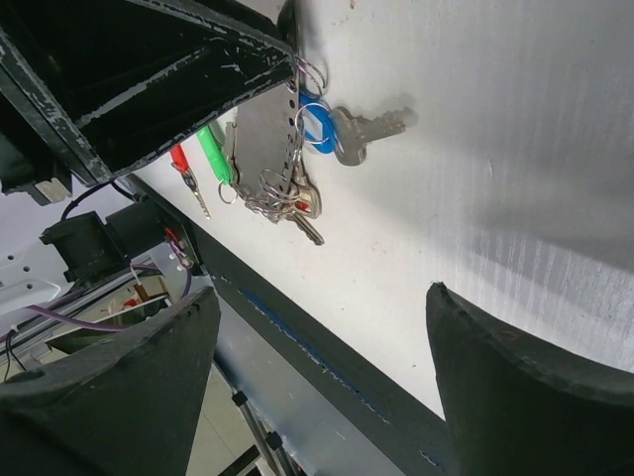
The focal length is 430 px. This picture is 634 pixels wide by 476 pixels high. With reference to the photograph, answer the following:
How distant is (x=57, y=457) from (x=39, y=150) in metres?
0.096

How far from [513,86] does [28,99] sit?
0.129 metres

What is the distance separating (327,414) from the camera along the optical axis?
436 mm

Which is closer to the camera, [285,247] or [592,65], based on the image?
[592,65]

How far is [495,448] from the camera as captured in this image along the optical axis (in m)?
0.087

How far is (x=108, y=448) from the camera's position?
0.074 metres

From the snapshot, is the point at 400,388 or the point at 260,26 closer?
the point at 260,26

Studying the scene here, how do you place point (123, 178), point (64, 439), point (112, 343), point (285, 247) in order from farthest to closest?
point (123, 178), point (285, 247), point (112, 343), point (64, 439)

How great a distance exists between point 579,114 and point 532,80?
0.015 meters

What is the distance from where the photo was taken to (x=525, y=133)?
0.388 feet

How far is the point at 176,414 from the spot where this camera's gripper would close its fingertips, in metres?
0.062

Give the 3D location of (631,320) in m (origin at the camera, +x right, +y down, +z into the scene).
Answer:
(0.091, 0.024, 0.121)

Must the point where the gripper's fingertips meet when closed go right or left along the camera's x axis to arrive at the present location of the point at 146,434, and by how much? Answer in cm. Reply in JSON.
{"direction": "left", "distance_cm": 3.7}

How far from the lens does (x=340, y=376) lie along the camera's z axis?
0.345m

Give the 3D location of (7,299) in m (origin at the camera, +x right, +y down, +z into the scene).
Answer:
(-0.308, 0.062, 0.427)

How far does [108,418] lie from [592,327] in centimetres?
13.7

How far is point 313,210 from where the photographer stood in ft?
0.768

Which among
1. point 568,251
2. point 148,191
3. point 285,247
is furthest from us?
point 148,191

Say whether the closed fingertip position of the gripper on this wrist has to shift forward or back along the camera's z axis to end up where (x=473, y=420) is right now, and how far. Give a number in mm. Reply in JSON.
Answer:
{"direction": "back", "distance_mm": 48}

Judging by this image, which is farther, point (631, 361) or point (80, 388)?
point (631, 361)

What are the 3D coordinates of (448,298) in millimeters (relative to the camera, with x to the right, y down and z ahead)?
(38, 18, 124)

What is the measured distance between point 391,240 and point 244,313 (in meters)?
0.329

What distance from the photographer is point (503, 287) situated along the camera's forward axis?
0.506 ft

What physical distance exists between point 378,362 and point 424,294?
94 mm

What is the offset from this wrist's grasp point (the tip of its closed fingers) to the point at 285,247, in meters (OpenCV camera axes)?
(-0.023, -0.013, 0.148)

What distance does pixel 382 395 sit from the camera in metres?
0.296

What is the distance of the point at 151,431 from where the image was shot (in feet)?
0.298
